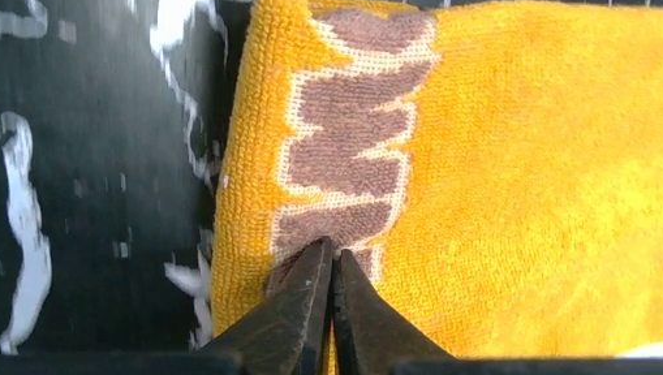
**Question:** Which sits further from the lens, pixel (550, 238) or pixel (73, 300)?
**Answer:** Pixel (550, 238)

**Question:** What is the depth value of pixel (199, 202) (cm)?
**Answer:** 13.6 centimeters

**Question:** Give the depth of pixel (219, 147) relative to the camera. (Unit: cm)
**Answer:** 13.5 centimeters

**Question:** What distance is pixel (494, 141) from the camera at (cm)?
**Answer:** 15.8 centimeters

